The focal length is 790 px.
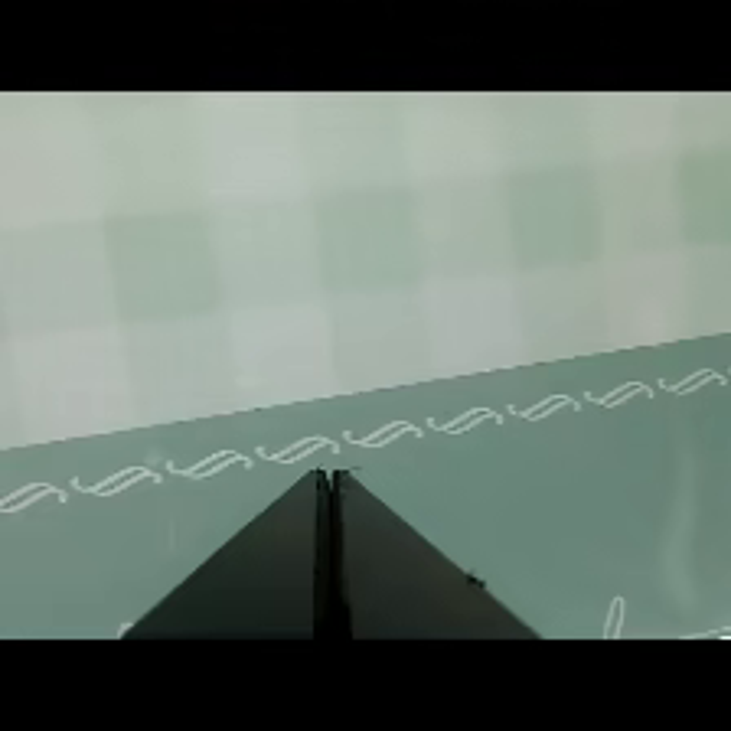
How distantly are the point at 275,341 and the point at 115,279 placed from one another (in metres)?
0.063

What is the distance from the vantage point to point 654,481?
1.117ft

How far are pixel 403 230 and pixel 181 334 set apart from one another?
95 mm

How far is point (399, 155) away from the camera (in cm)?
30.6

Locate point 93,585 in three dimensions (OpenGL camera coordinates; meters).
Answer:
(-0.093, -0.078, -0.295)

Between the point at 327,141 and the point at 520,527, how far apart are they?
0.575ft

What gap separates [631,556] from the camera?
1.119 ft

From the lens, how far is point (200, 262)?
29.3 cm

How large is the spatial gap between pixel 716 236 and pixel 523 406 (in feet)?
0.373

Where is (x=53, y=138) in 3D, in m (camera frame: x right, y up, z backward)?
(-0.102, 0.086, -0.279)

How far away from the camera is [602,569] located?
1.110 feet

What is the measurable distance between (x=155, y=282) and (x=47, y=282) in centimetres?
3.8

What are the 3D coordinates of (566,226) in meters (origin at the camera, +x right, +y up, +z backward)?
(0.093, 0.063, -0.323)

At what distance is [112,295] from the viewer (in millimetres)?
288

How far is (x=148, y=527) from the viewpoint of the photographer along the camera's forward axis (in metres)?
0.297

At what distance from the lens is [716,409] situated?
344 millimetres

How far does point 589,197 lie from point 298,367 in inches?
5.51

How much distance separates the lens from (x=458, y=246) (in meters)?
0.314
